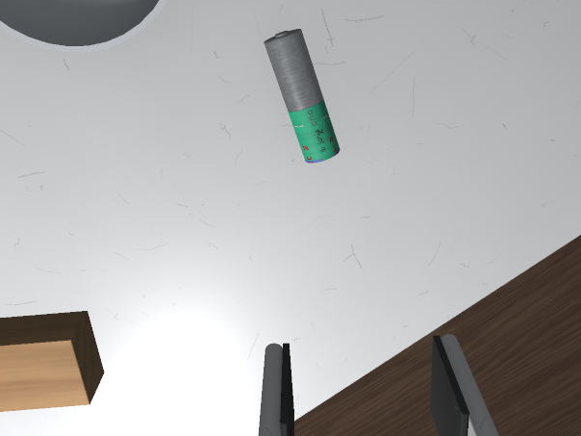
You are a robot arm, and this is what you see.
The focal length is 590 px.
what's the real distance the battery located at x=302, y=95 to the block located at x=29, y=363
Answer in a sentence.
The battery located at x=302, y=95 and the block located at x=29, y=363 sit about 0.235 m from each other.

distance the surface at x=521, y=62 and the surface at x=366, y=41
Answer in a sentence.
The surface at x=366, y=41 lies at a distance from the surface at x=521, y=62 of about 0.089 m.

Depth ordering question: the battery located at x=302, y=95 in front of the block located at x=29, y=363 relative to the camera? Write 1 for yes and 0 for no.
1

